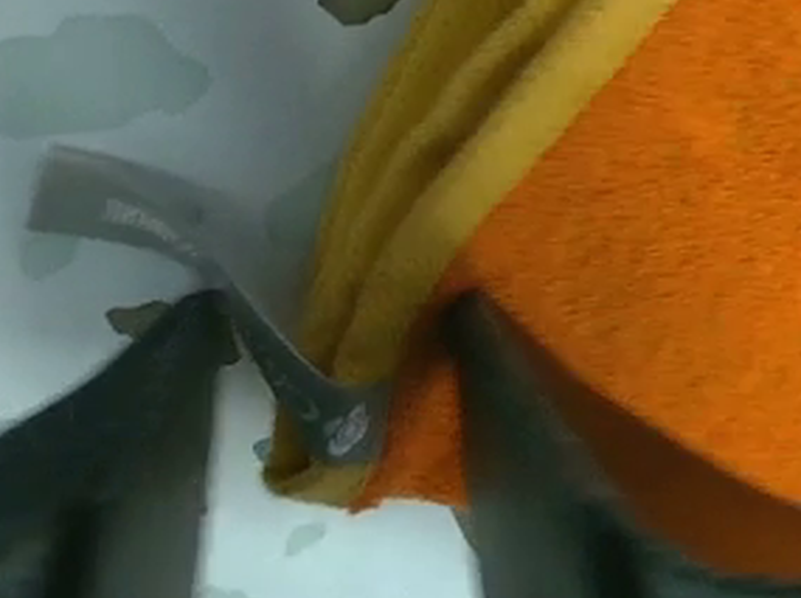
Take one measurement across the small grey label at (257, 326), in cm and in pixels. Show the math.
Real span: about 5.5 cm
Edges: (47, 154), (384, 430)
Apparent span = sqrt((384 - 47)^2 + (430 - 154)^2) = 436 px
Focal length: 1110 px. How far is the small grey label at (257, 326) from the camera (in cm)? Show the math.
Distance = focal length * real span / apparent span = 1110 * 5.5 / 436 = 14.0 cm
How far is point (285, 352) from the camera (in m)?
0.142
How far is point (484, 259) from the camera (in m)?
0.140
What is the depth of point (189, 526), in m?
0.119
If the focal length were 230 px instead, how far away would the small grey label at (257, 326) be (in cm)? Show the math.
Distance = focal length * real span / apparent span = 230 * 5.5 / 436 = 2.9 cm
